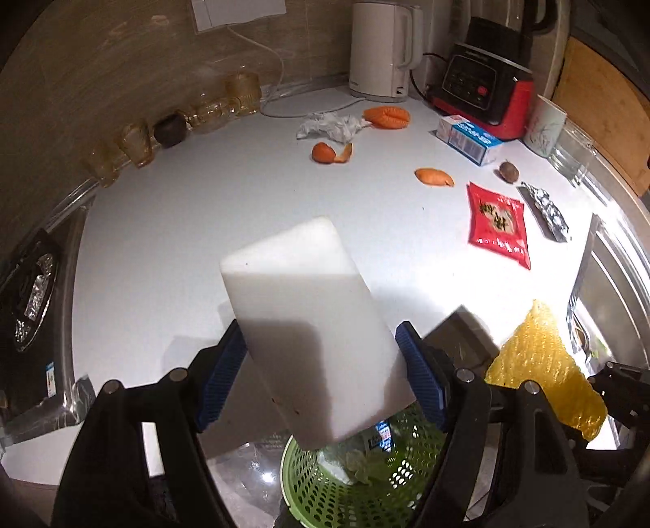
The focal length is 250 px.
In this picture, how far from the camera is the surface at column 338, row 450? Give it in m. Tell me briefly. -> Roughly 0.434 m from the viewpoint.
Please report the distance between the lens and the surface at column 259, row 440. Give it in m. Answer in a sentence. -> The depth is 0.151 m.
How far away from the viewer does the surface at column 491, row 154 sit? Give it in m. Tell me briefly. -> Depth: 0.314 m.
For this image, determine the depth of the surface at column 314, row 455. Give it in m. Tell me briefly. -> Depth: 0.419 m.
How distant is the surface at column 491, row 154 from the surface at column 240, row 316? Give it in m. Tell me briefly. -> roughly 0.434 m
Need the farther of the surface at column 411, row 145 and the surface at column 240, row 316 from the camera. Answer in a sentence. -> The surface at column 411, row 145, it's more distant.
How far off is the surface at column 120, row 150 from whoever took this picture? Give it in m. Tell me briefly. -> Around 0.359 m.
